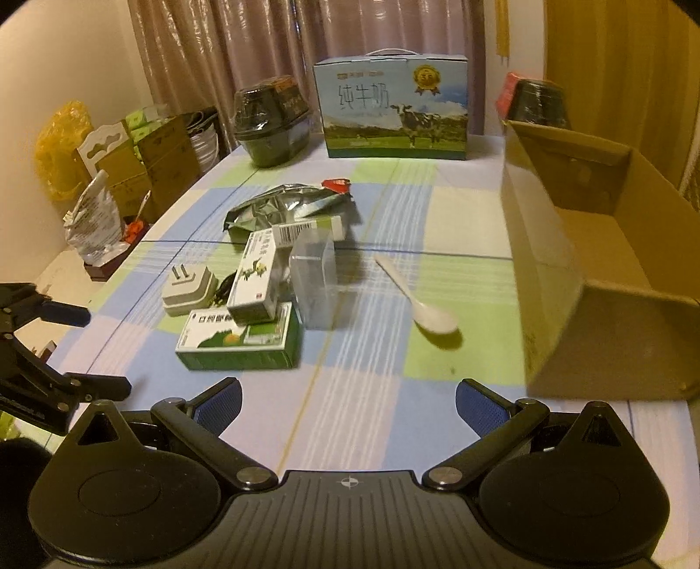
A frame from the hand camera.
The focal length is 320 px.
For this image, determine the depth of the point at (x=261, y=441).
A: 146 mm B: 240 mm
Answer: B
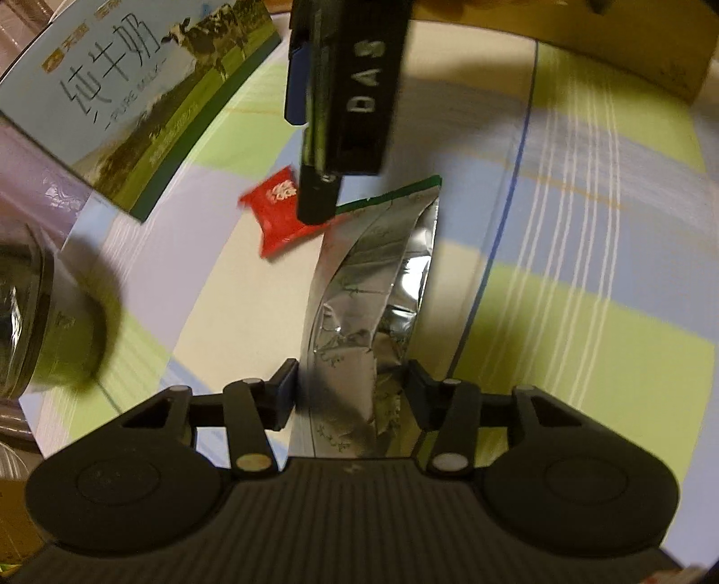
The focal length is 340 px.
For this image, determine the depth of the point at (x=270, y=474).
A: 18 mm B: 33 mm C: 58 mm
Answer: C
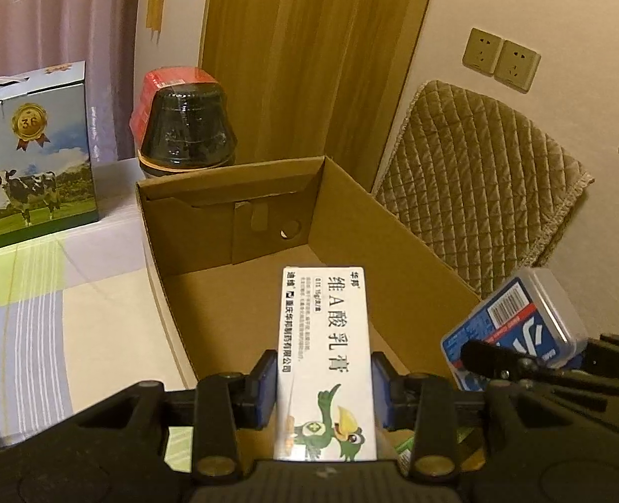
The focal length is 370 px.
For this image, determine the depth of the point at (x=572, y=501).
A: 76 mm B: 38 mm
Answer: B
